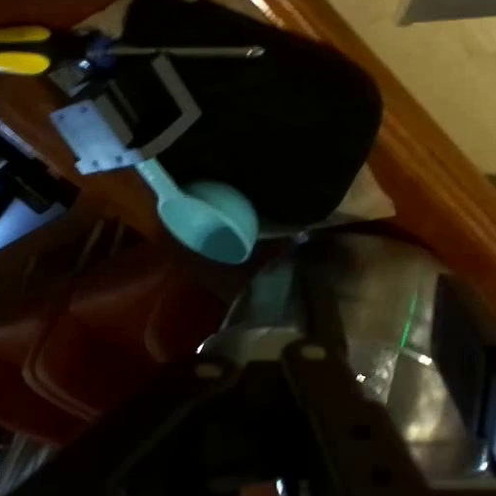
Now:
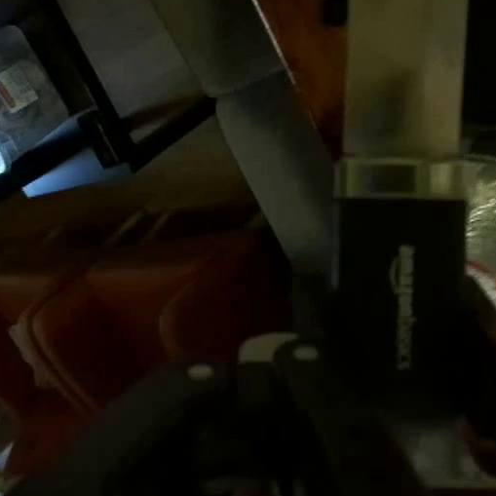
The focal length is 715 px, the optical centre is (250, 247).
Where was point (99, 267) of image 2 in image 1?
[79, 295]
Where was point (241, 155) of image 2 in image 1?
hidden
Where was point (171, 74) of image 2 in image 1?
hidden
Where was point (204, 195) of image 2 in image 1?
hidden
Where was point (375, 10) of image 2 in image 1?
moved
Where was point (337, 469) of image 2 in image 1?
on the gripper
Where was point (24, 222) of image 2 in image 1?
[0, 262]
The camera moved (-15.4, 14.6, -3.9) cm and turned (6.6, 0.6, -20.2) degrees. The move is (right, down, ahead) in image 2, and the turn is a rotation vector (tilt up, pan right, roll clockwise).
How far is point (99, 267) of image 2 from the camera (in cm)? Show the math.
In image 1: (79, 295)
Lens distortion: small
Corrected for the turn = (79, 295) rotated by (-6.6, -0.6, 20.2) degrees = (49, 313)
Parallax in x = 49 - 99 = -50 px
Pixels from centre = 49 - 250 = -201 px
Depth = (focal length * move right - pixels from centre * move ahead) / parallax = (715 * (-15.4) - (-201) * (-3.9)) / (-50) = (-11011 - 783.9) / (-50) = -11794.9 / (-50) = 235.9 cm
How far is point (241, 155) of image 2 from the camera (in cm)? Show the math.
In image 1: hidden, so can't triangulate
Depth ≈ 156.2 cm
